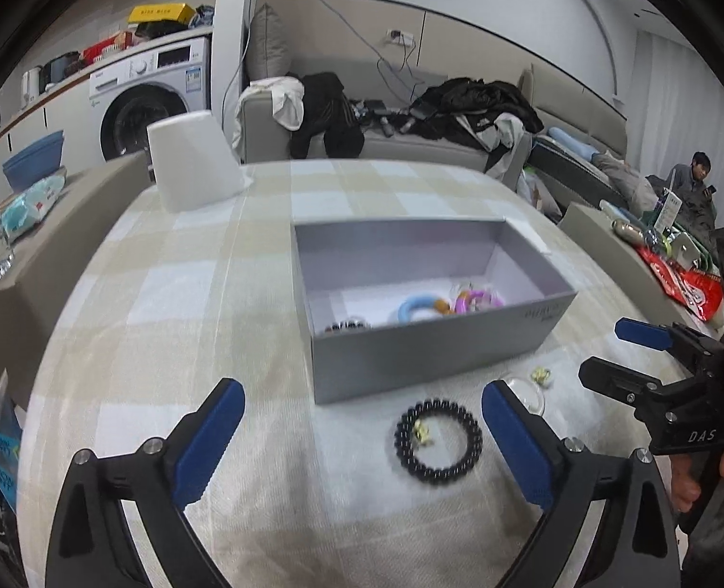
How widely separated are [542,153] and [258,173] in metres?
2.064

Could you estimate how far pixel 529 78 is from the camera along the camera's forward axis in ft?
4.828

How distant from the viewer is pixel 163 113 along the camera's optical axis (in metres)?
0.860

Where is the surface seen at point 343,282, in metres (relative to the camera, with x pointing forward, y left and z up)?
(0.230, 0.015, 0.009)

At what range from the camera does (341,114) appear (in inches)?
43.60

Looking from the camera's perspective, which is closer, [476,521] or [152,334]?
[476,521]

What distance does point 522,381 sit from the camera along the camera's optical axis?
0.184 meters

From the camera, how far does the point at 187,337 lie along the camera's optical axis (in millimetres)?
184

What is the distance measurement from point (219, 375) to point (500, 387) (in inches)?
6.26

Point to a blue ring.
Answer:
(415, 305)

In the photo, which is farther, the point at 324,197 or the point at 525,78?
the point at 525,78

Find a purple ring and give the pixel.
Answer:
(478, 300)

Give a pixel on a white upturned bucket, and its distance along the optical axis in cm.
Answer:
(192, 162), 29.3 cm

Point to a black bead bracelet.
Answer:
[347, 325]

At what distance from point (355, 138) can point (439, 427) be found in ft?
3.633

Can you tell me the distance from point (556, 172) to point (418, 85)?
1.086m

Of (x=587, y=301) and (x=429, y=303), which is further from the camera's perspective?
(x=587, y=301)

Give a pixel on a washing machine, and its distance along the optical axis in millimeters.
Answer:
[147,103], 788 millimeters

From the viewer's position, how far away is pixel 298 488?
123mm

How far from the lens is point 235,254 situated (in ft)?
0.853

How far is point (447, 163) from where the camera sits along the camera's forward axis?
1.181 meters

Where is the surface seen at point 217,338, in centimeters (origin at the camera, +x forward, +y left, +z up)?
(18.8, 10.2, -3.0)

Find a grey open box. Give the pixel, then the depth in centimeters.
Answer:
(438, 360), 16.2 centimeters
